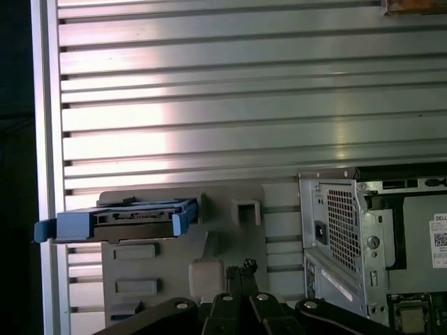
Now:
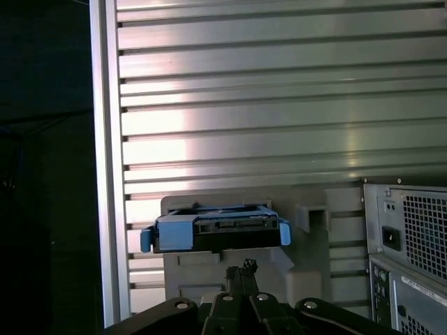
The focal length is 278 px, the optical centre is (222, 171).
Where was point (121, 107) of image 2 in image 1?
[62, 103]
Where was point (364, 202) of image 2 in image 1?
[299, 196]
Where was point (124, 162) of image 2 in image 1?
[65, 157]
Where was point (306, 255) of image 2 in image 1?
[243, 249]
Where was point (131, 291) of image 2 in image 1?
[71, 285]
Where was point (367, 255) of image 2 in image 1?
[302, 250]
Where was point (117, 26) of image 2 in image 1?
[59, 22]
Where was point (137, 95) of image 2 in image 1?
[80, 92]
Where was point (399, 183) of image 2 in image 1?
[319, 177]
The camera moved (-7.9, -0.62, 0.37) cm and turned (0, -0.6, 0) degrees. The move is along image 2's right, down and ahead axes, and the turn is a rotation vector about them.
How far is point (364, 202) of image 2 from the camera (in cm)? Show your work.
Same point in image 1: (299, 196)
Lens distortion: small
Without the rotation = (299, 196) rotated by (0, 0.6, 0) degrees = (302, 196)
Shift in x = 302 - 364 = -62 px
Pixels from centre = 302 - 222 = 80 px
Depth = (focal length * move right - pixels from centre * move ahead) / shift = (278 * (-7.9) - 80 * 0.37) / (-62) = (-2196.2 - 29.6) / (-62) = -2225.8 / (-62) = 35.9 cm
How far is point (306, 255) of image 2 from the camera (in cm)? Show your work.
Same point in image 1: (243, 249)
Lens distortion: small
Without the rotation = (243, 249) rotated by (0, 0.6, 0) degrees = (246, 249)
Shift in x = 246 - 306 = -60 px
Pixels from centre = 246 - 222 = 24 px
Depth = (focal length * move right - pixels from centre * move ahead) / shift = (278 * (-7.9) - 24 * 0.37) / (-60) = (-2196.2 - 8.88) / (-60) = -2205.08 / (-60) = 36.8 cm
